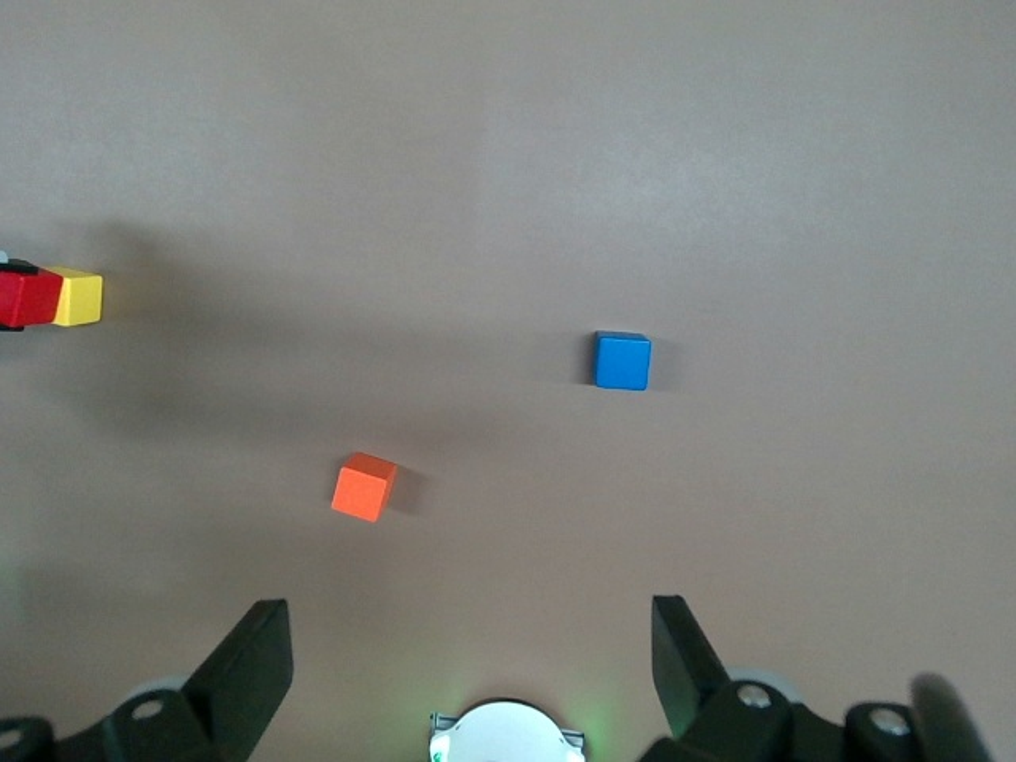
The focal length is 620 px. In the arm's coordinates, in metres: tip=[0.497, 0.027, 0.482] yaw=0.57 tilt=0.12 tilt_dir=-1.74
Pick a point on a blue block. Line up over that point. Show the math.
Blue block: at (623, 353)
Going straight down, the gripper lands at: (535, 344)
Gap right in the image ≈ 0.085 m
Gap up in the image ≈ -0.001 m
Image right, in the arm's axes = (cos(yaw), sin(yaw)) = (cos(0.57), sin(0.57)) = (0.842, 0.540)
Image up, in the arm's axes = (-sin(yaw), cos(yaw)) = (-0.540, 0.842)
Move = gap right × image right + gap up × image up = 0.085 × (0.842, 0.540) + (-0.001) × (-0.540, 0.842) = (0.072, 0.045) m
Goal = tip + move = (0.497, 0.027) + (0.072, 0.045) = (0.569, 0.072) m
Length of the move = √(0.072² + 0.045²) = 0.085 m
Lined up already (within 0.02 m)? 0.085 ≥ 0.02, so no
